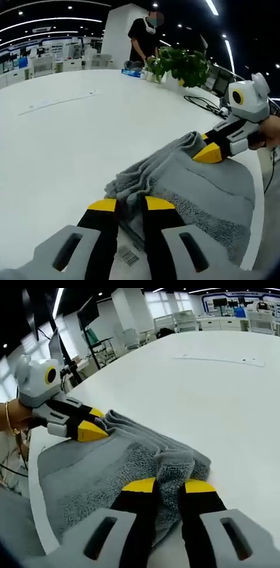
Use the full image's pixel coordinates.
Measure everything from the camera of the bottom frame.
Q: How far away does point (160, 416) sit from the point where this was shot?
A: 0.215m
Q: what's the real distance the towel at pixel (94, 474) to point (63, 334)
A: 5.040m
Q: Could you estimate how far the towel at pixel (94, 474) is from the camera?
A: 0.147m
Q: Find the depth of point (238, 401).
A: 0.168m
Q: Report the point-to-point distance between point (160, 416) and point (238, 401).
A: 0.130m
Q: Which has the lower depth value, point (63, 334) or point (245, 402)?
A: point (245, 402)
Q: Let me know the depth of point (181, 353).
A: 0.419m
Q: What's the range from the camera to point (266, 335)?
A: 0.364m
